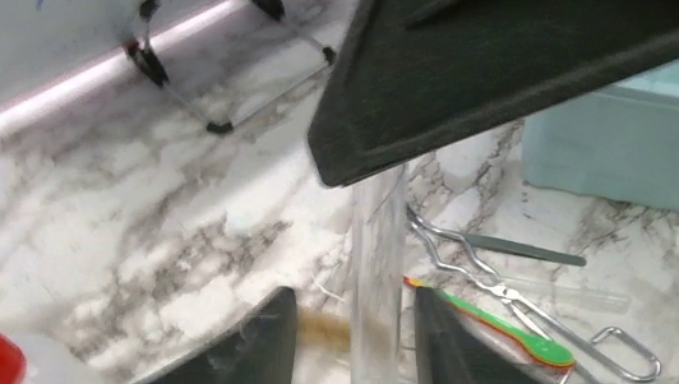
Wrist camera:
**How far into the scene is the point at (677,21), counting from the camera in cm? Return JSON.**
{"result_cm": 7.9}

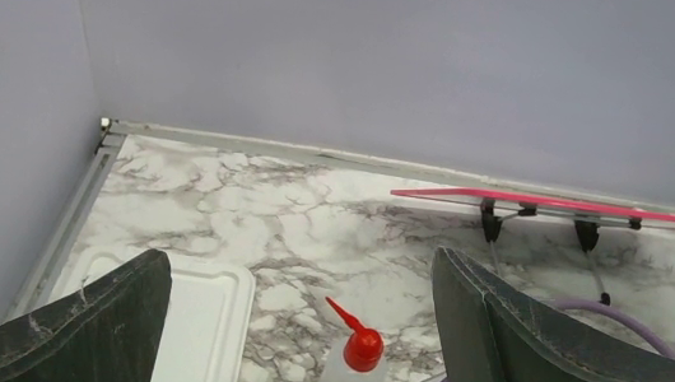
**How far into the scene is the point at (578,223), counting from the camera in cm? Return JSON.**
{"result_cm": 83.3}

